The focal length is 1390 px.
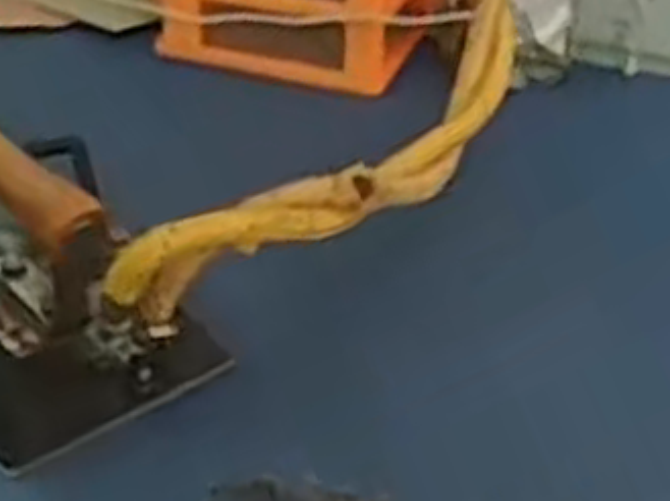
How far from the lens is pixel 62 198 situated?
66.1 centimetres

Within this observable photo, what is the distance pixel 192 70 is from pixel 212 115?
0.128ft

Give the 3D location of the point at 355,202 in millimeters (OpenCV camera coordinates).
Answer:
(10, -24, 693)

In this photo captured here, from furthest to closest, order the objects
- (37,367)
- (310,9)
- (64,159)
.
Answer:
(310,9) → (64,159) → (37,367)

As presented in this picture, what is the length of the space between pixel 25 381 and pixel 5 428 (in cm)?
2.5

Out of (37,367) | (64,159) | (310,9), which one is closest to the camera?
(37,367)

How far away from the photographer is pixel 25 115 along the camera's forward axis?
973mm

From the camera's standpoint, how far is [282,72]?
0.962 m

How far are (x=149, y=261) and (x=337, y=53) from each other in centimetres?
35.6

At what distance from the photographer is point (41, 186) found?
664 mm

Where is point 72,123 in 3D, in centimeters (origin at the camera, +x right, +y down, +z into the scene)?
(-18.2, -8.8, 96.7)

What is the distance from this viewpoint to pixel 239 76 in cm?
97.4

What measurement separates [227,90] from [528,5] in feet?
0.714

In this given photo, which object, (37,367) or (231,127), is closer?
(37,367)

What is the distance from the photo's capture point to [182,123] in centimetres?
96.8

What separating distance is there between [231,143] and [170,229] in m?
0.353

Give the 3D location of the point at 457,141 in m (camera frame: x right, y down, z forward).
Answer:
(0.069, -0.062, 0.789)

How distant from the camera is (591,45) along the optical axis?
0.983m

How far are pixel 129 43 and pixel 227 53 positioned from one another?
85mm

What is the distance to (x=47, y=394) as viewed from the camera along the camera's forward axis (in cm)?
66.9

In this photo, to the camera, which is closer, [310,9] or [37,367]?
[37,367]

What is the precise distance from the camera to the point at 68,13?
1013mm
